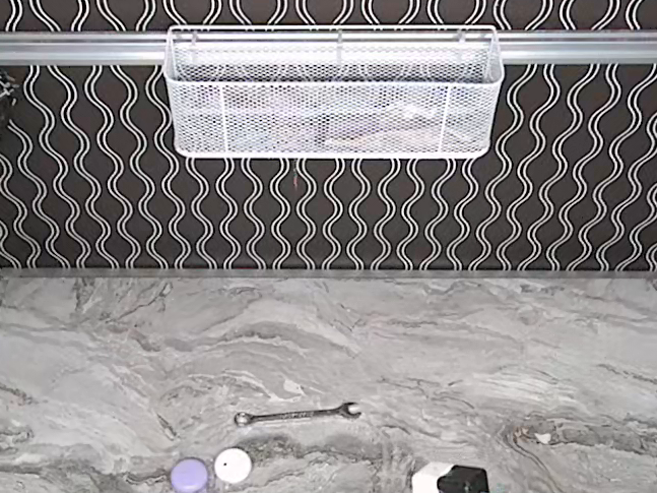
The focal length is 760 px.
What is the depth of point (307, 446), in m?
1.03
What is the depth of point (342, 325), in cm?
116.7
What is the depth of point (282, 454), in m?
1.02
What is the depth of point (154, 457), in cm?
102.3
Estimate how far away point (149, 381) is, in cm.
109.4
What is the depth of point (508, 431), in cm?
104.6
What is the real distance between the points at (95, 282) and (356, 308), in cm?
42.1
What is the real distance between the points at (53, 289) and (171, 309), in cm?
19.8
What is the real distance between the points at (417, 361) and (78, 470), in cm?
50.3
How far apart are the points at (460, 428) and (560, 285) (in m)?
0.33
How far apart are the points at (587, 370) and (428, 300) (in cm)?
26.0
